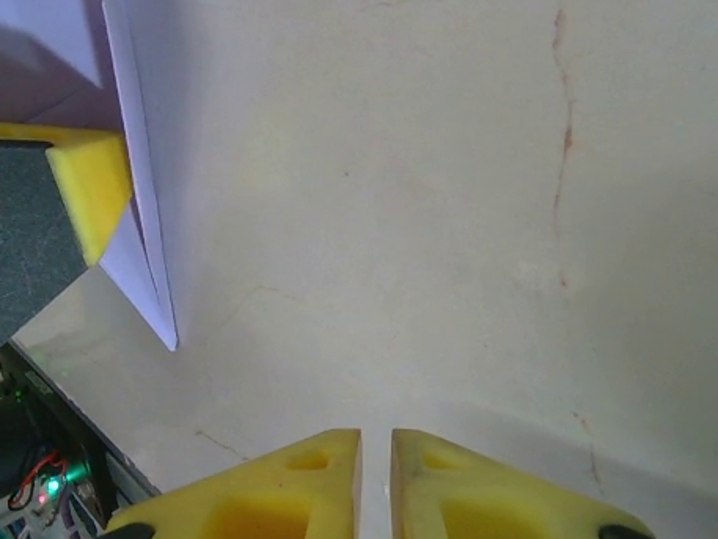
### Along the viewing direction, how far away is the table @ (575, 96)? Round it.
about 9 cm

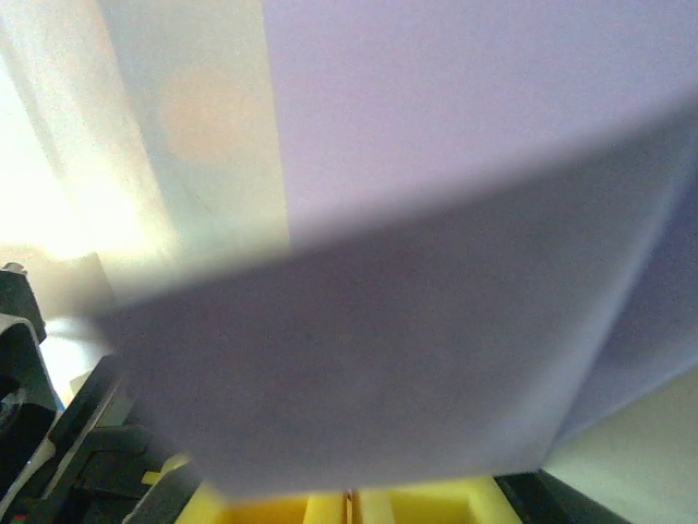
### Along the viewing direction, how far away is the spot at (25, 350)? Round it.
about 9 cm

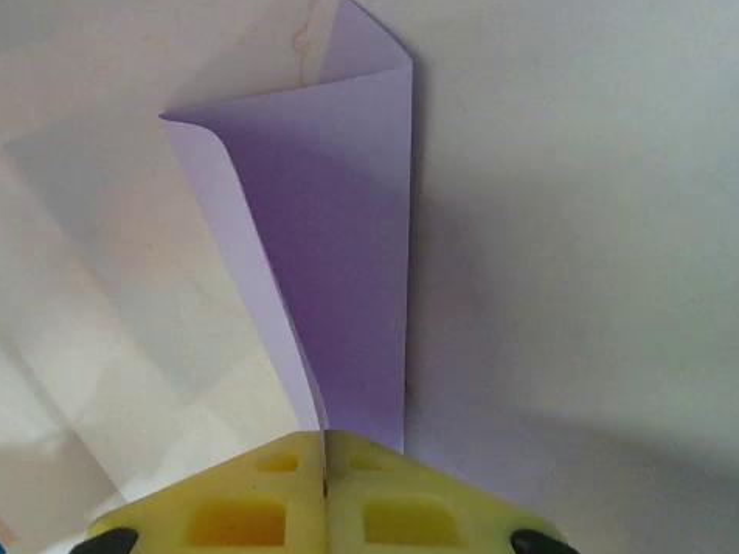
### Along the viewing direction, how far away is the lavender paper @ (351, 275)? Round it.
about 11 cm

